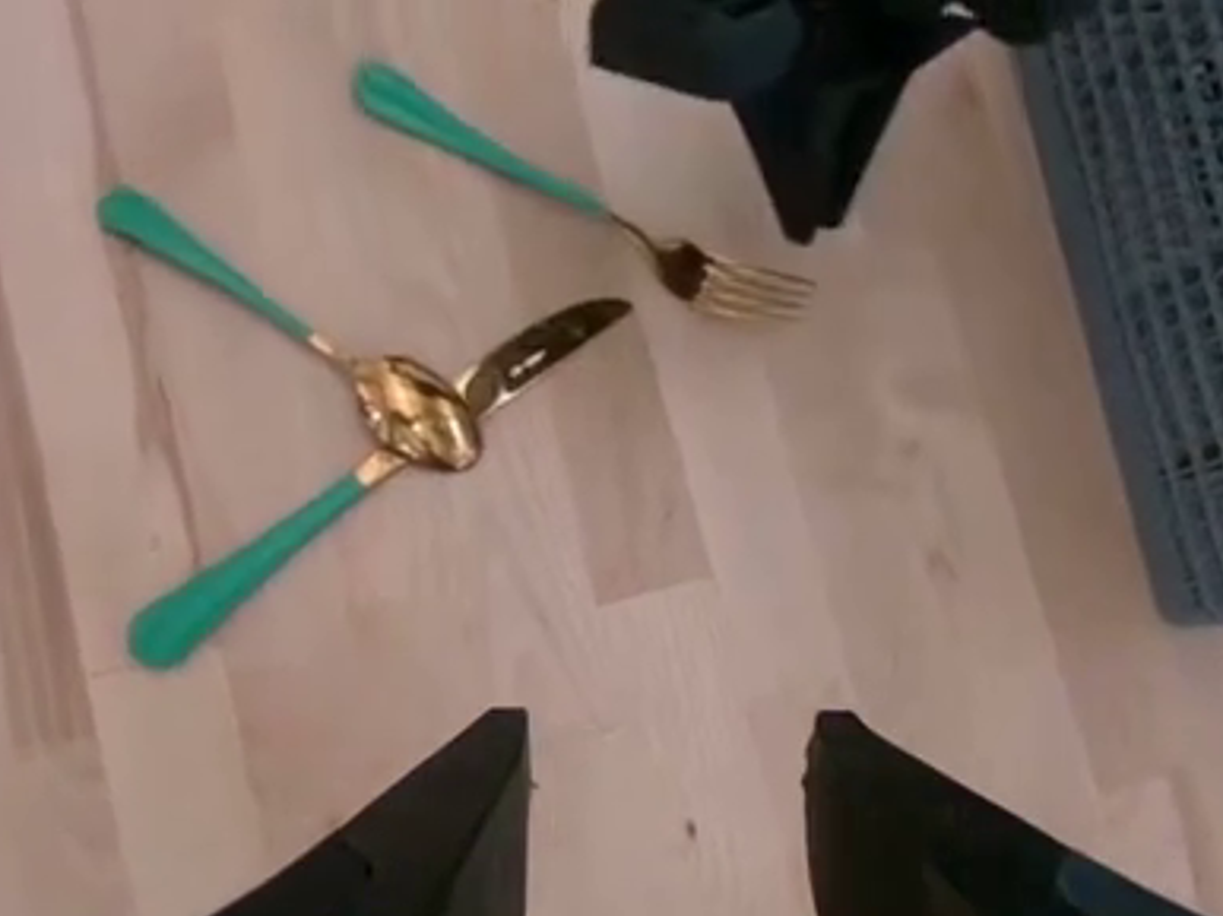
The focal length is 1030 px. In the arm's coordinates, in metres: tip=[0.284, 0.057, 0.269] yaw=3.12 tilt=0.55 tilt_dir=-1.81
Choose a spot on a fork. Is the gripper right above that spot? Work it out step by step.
Fork: pixel (733, 290)
Spot straight below the gripper: (505, 752)
Gap right in the image ~ 0.094 m
Gap up in the image ~ 0.191 m
Image right, in the arm's axes = (cos(yaw), sin(yaw)) = (cos(3.12), sin(3.12)) = (-1.000, 0.022)
Image up, in the arm's axes = (-sin(yaw), cos(yaw)) = (-0.022, -1.000)
Move = gap right * image right + gap up * image up = 0.094 * (-1.000, 0.022) + 0.191 * (-0.022, -1.000) = (-0.098, -0.189) m
Target = tip + move = (0.284, 0.057) + (-0.098, -0.189) = (0.186, -0.132) m
Length of the move = sqrt((-0.098)**2 + (-0.189)**2) = 0.213 m
Lined up (within 0.02 m)? 0.213 >= 0.02, so no
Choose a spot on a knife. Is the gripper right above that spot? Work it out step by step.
Knife: pixel (182, 616)
Spot straight below the gripper: (505, 752)
Gap right in the image ~ -0.117 m
Gap up in the image ~ 0.047 m
Image right, in the arm's axes = (cos(yaw), sin(yaw)) = (cos(3.12), sin(3.12)) = (-1.000, 0.022)
Image up, in the arm's axes = (-sin(yaw), cos(yaw)) = (-0.022, -1.000)
Move = gap right * image right + gap up * image up = -0.117 * (-1.000, 0.022) + 0.047 * (-0.022, -1.000) = (0.116, -0.050) m
Target = tip + move = (0.284, 0.057) + (0.116, -0.050) = (0.400, 0.007) m
Length of the move = sqrt(0.116**2 + (-0.050)**2) = 0.126 m
Lined up (within 0.02 m)? 0.126 >= 0.02, so no
